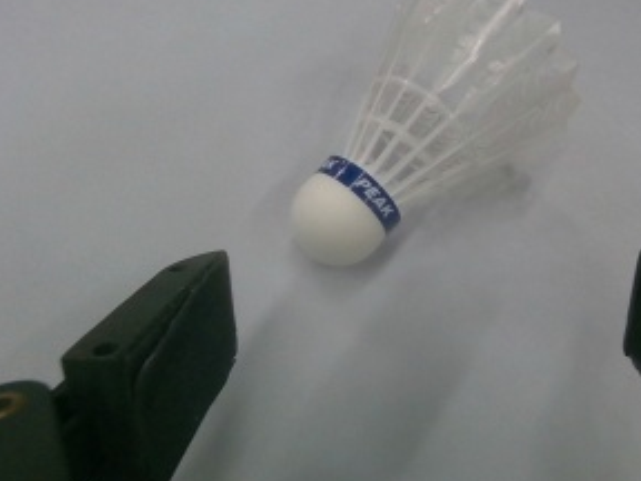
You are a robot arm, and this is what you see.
how far behind the shuttlecock near (432, 145), depth-wise, is the spot at pixel (261, 79)? [centimeters]
Approximately 5.0 centimeters.

how far away is the spot at pixel (446, 413) from the camera in this shot
[centimeters]
Approximately 11.9 centimeters.

The spot at pixel (377, 194) and the spot at pixel (136, 188): which is further from the camera?
The spot at pixel (136, 188).

How far does the spot at pixel (32, 194) lie from the point of view of this shot? [centimeters]
Approximately 13.9 centimeters.

distance camera the spot at pixel (27, 226)
[centimeters]
Approximately 13.4 centimeters.

Length of the straight line joining the spot at pixel (446, 413) and the shuttlecock near (432, 145)? [centimeters]
Approximately 6.8 centimeters.

How far is the spot at pixel (277, 277) from where the picture was taken? [centimeters]
Approximately 13.4 centimeters.

Straight-line distance, the spot at pixel (261, 79) to the spot at pixel (277, 277)? [centimeters]
Approximately 7.7 centimeters.

